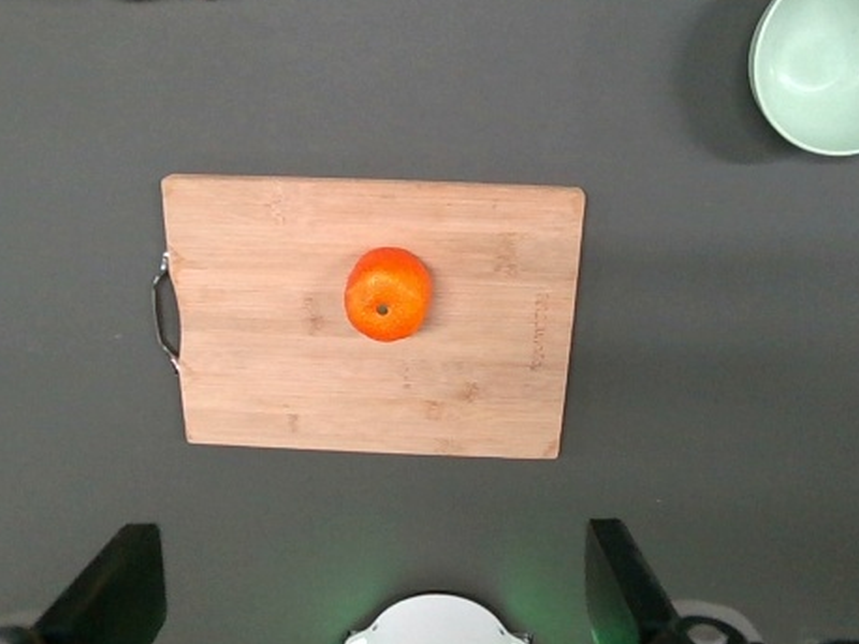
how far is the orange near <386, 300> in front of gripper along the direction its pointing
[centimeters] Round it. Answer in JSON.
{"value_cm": 37}
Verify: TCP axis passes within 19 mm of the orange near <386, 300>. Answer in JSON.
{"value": false}
